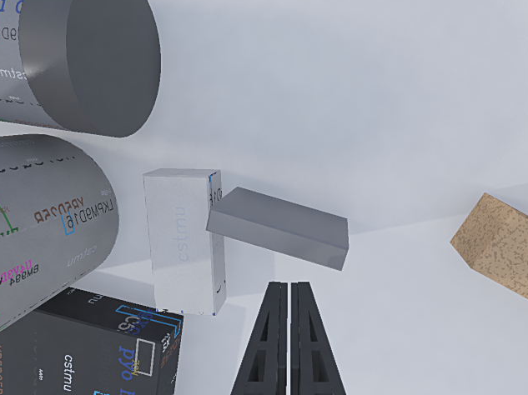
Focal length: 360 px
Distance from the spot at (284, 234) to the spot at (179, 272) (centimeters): 6
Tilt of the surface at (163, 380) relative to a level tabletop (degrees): 89
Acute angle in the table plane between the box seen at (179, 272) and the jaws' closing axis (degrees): 90
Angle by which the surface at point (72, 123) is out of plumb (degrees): 33
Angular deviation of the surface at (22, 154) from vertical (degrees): 0
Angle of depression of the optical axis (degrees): 72
